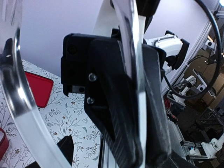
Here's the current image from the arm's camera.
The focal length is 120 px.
Operator: How far left or right, up or down, and forward or back must the fingertips move to reach the white strip near (141, 115) (cm)? No need to be exact.
Robot: right: 1 cm / up: 5 cm / back: 3 cm
